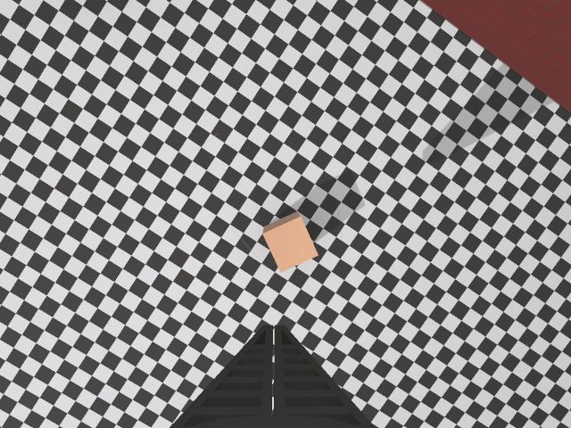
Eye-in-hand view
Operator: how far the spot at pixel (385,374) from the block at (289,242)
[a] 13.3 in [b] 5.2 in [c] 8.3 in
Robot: [b] 5.2 in
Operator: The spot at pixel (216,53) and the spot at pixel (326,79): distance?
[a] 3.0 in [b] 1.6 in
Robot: [a] 3.0 in
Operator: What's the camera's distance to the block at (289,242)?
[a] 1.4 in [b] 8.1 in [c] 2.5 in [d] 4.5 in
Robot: [b] 8.1 in
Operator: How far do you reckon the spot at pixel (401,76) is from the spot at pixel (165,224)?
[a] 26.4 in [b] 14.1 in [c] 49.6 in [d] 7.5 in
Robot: [d] 7.5 in
